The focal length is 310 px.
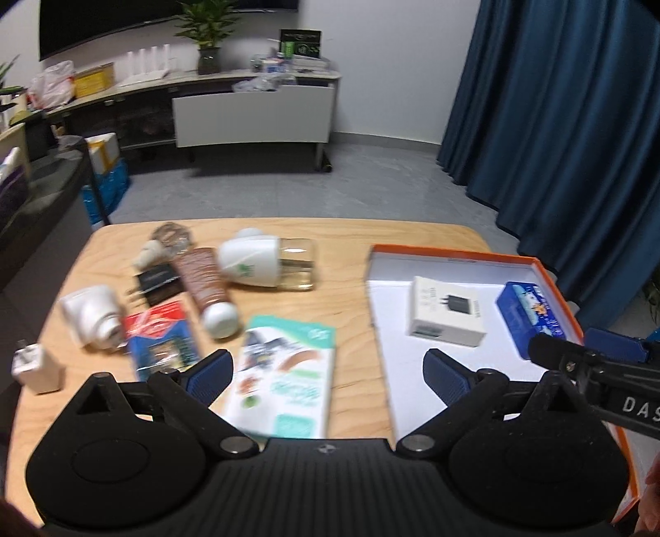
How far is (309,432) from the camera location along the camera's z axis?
18.5 cm

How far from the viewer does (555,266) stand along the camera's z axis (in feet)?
3.37

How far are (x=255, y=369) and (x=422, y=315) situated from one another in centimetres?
15.3

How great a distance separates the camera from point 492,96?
1098mm

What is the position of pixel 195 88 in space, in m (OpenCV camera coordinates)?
(-0.524, -0.755, 0.939)

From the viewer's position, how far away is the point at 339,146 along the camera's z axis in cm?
155.9

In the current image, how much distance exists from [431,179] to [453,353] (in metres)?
1.39

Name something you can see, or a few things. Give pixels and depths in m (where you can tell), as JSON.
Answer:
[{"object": "white charger box", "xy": [448, 316], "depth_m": 0.272}, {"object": "white-capped clear bottle", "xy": [268, 262]}, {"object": "brown tube", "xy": [206, 289], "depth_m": 0.257}, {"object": "orange-rimmed white box", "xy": [454, 253], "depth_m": 0.312}, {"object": "blue tin", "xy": [530, 312], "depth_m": 0.280}, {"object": "black adapter", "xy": [157, 283], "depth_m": 0.269}]

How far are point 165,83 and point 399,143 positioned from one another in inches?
50.56

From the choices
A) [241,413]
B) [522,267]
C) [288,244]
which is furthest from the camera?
[522,267]

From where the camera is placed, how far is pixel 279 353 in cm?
22.3

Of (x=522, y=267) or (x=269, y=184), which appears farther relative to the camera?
(x=269, y=184)

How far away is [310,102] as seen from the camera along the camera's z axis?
3.278ft

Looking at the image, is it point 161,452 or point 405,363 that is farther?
point 405,363

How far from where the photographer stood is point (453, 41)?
1145mm

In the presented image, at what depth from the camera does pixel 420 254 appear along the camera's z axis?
310 mm

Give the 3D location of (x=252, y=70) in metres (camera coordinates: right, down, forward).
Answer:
(-0.326, -0.890, 1.038)

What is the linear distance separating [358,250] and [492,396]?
0.30 metres
